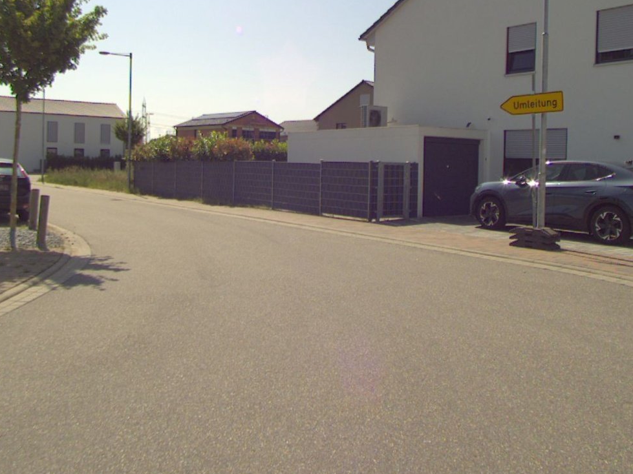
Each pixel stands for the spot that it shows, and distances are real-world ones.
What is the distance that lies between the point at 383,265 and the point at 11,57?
7722 millimetres

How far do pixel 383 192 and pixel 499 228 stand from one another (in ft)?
10.1

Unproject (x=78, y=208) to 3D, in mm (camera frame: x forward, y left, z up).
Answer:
(19584, 7428, 855)

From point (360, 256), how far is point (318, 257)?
68cm

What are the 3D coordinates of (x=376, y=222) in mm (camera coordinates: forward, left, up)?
(15552, -1426, 353)

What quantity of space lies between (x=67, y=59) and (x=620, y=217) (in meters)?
11.0

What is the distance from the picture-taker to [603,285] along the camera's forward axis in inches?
330

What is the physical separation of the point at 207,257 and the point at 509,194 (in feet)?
24.0

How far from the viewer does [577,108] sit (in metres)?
16.9

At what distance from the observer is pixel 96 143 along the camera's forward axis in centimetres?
6809

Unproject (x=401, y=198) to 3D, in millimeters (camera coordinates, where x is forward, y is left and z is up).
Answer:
(16888, -2206, 991)

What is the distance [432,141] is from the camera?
58.1ft

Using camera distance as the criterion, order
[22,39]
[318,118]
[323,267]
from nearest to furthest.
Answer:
[323,267] < [22,39] < [318,118]

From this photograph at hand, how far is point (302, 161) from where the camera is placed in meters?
21.2

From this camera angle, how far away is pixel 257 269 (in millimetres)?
9215

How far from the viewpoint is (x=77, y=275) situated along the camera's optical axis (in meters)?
8.66

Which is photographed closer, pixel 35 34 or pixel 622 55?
pixel 35 34

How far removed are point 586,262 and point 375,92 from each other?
45.0 feet

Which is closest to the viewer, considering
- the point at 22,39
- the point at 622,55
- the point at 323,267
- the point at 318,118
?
the point at 323,267

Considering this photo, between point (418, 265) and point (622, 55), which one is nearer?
point (418, 265)

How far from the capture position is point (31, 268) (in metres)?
8.79

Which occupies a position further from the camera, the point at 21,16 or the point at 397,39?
the point at 397,39

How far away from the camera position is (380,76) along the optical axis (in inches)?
879
